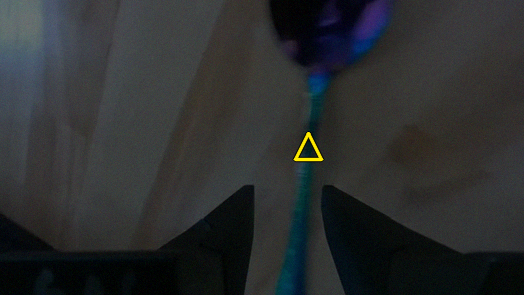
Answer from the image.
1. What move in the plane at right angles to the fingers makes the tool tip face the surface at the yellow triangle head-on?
0.010 m to the right, 0.015 m up
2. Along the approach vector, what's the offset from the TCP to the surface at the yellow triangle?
about 0.019 m
